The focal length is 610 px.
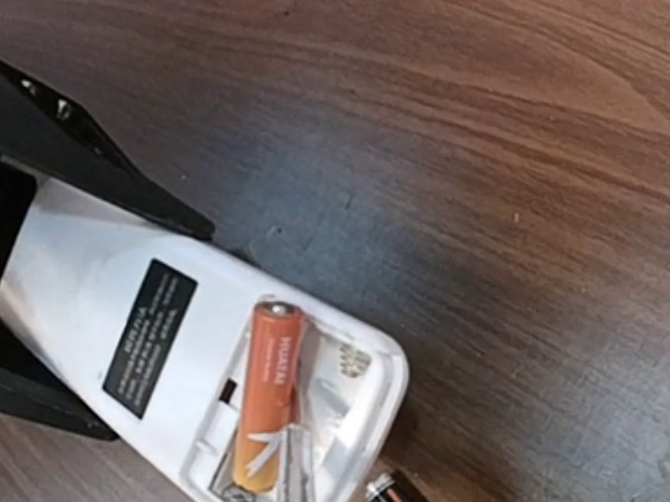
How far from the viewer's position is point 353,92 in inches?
9.38

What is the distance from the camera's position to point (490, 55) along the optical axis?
0.222 metres

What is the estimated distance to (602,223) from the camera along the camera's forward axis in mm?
186

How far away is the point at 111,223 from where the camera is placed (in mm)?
153

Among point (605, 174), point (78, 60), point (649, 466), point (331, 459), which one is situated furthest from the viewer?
point (78, 60)

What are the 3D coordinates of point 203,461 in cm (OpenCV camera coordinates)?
(-2.9, 4.7, 13.0)

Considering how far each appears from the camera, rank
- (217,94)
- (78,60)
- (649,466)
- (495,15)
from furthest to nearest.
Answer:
1. (78,60)
2. (217,94)
3. (495,15)
4. (649,466)

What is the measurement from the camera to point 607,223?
185mm

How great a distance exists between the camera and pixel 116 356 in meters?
0.144

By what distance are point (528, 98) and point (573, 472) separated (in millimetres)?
128

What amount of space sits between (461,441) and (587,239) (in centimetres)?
7.5

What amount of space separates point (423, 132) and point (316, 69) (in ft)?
0.193

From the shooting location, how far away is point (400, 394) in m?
0.120

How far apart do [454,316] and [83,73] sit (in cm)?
24.5

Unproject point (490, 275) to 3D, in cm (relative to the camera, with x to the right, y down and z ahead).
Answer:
(5.0, 0.8, 19.3)

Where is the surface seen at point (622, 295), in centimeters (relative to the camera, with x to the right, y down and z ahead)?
(8.9, 1.3, 17.6)

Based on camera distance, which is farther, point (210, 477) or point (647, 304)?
point (647, 304)

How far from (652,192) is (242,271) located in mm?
136

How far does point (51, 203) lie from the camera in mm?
163

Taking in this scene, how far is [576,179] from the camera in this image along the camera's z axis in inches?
7.63

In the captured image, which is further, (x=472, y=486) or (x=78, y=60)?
(x=78, y=60)

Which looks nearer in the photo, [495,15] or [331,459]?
[331,459]

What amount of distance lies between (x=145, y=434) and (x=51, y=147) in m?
0.073
